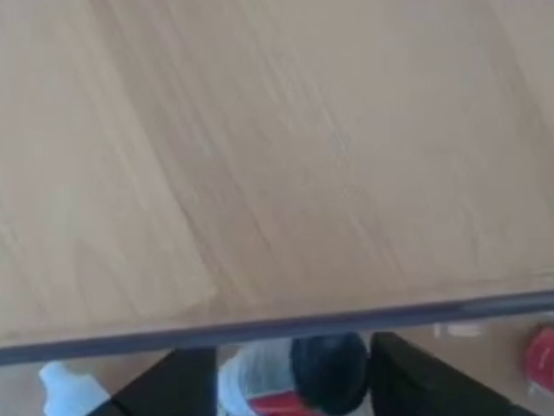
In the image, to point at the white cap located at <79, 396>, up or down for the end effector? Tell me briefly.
Down.
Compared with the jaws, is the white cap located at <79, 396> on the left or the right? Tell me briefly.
Left!
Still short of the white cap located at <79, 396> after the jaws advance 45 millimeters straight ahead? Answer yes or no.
No.
